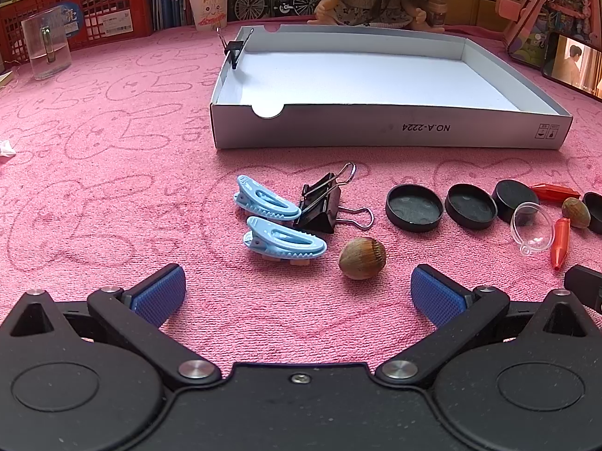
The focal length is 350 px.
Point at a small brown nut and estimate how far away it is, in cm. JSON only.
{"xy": [363, 258], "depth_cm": 15.0}
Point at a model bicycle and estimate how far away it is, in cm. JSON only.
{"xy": [257, 2], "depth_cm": 55.9}
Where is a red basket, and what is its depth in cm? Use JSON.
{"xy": [110, 2], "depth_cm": 49.2}
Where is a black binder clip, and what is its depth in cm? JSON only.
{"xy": [319, 205], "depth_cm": 17.5}
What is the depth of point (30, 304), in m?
0.069
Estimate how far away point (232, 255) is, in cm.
16.7
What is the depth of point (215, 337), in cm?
13.3
